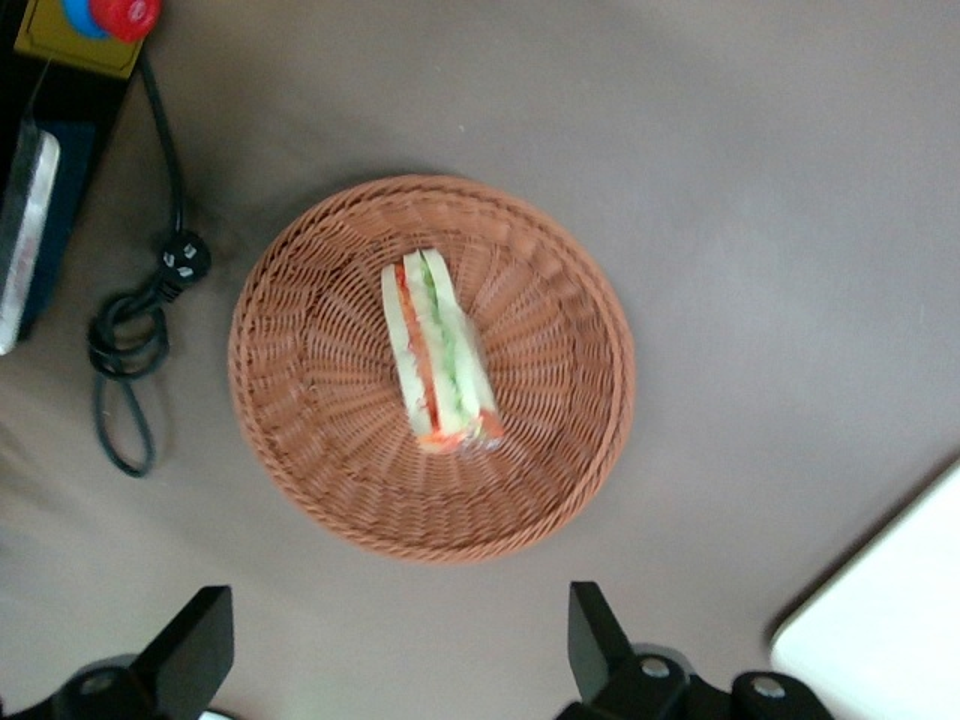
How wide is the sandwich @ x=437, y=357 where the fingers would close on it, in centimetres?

5.3 cm.

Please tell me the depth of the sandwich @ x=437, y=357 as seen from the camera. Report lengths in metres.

0.371 m.

